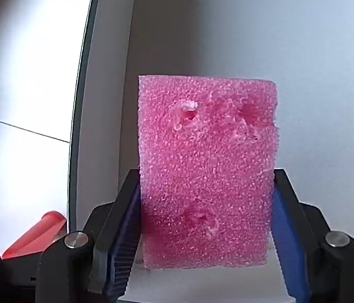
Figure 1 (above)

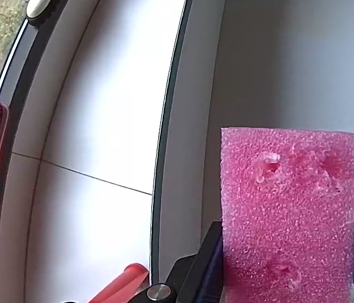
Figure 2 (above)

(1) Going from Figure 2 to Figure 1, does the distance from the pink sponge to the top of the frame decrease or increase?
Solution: decrease
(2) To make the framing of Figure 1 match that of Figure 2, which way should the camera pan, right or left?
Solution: left
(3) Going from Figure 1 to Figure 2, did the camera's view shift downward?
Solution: no
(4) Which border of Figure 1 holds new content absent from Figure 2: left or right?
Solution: right
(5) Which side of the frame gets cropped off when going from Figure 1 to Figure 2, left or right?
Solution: right
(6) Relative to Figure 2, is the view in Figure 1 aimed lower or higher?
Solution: lower
